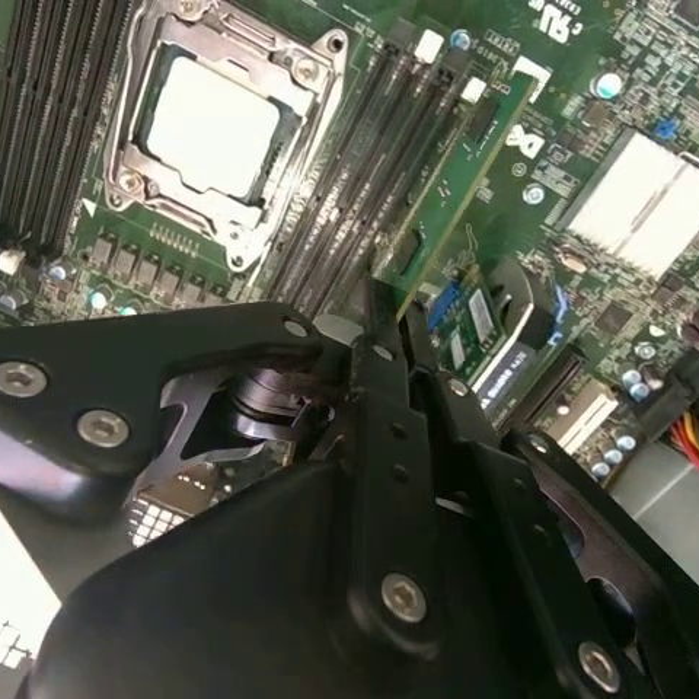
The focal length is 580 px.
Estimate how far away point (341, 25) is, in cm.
20.2
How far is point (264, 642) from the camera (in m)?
0.061
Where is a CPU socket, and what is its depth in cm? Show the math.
Pixel: (224, 112)
Endpoints: (117, 109), (314, 156)
Apparent size = √((314 - 117)² + (156 - 109)²) = 203 px
Physical size ≈ 7.8 cm
Depth = focal length · physical size / apparent size = 580 · 7.8 / 203 = 22.3 cm
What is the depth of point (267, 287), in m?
0.251
